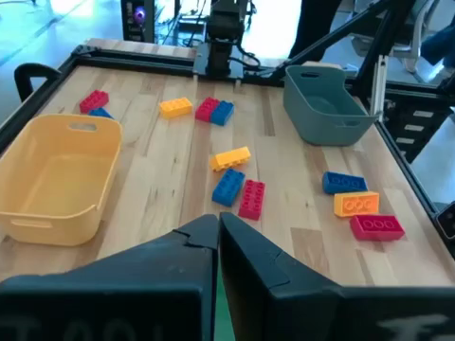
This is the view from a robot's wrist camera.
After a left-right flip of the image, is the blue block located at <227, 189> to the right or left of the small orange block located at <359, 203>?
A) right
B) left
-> A)
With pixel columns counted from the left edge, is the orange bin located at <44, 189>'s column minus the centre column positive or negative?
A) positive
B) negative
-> B)
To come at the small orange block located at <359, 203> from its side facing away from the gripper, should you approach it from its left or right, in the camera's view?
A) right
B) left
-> A)
